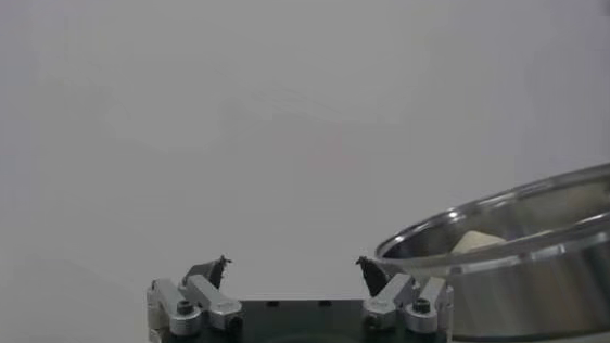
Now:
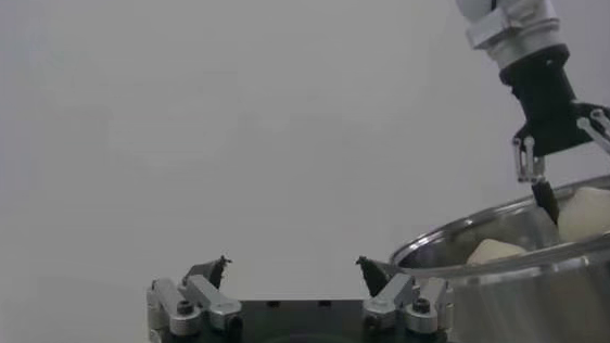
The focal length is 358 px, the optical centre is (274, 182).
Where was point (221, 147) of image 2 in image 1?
[210, 139]
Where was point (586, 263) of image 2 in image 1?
[563, 251]
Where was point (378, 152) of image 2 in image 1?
[366, 145]
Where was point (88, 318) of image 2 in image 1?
[76, 311]
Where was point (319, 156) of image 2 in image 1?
[308, 149]
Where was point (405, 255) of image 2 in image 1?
[390, 247]
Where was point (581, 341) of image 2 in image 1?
[556, 326]
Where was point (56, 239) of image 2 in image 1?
[43, 232]
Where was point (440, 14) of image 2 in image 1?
[428, 8]
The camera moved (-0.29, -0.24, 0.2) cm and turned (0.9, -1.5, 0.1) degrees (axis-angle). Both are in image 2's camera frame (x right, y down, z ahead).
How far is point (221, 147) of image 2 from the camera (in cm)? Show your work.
In image 1: (210, 139)
Lens distortion: small
Corrected for the turn = (210, 139) rotated by (-0.9, 1.5, -0.1) degrees = (220, 145)
Disparity in y = 145 - 147 = -2 px, too small to triangulate
Depth by eye ≈ 55.3 cm
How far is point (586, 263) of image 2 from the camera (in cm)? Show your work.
In image 1: (563, 251)
Lens distortion: small
Corrected for the turn = (563, 251) rotated by (-0.9, 1.5, -0.1) degrees = (580, 258)
Disparity in x = 580 - 586 = -6 px, too small to triangulate
Depth by eye ≈ 22.3 cm
